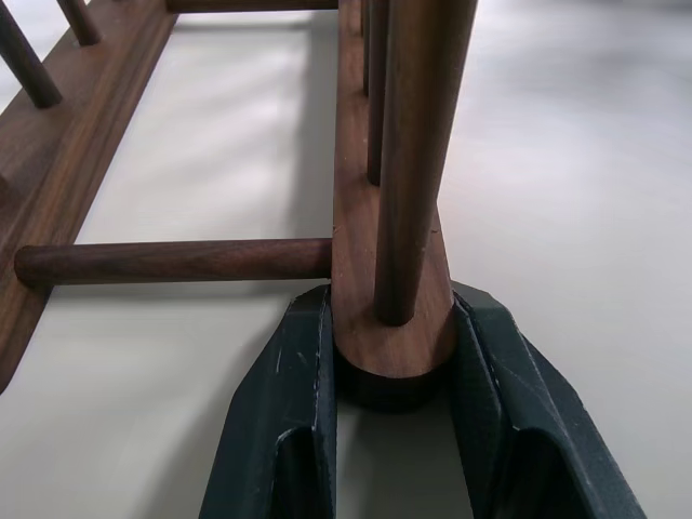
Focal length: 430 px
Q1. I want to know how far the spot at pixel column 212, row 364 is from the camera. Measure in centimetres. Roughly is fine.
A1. It's about 10 centimetres away.

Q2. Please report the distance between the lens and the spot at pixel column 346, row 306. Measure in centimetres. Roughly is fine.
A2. Approximately 8 centimetres.

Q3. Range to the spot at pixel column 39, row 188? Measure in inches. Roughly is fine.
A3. Around 4 inches.

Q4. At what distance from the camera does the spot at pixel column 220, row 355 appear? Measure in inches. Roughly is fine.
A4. Maybe 4 inches.

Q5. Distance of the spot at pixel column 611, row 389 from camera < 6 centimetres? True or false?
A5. False.

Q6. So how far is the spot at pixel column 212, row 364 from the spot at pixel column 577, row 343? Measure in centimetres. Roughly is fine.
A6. Just about 8 centimetres.

